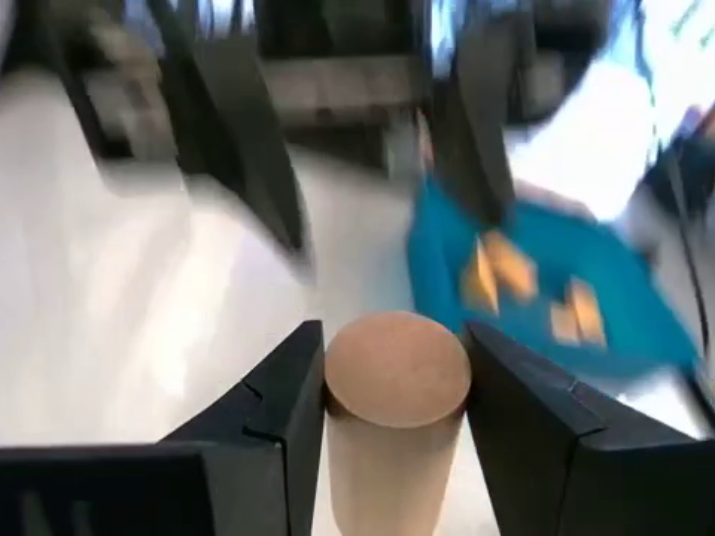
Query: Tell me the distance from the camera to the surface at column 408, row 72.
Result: 0.16 m
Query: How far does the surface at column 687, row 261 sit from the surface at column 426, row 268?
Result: 2.95 m
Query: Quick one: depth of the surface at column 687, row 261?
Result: 2.74 m
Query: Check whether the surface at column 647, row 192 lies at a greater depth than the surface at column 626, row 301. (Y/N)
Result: Y
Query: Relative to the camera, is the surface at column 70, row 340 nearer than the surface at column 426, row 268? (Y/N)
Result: Y
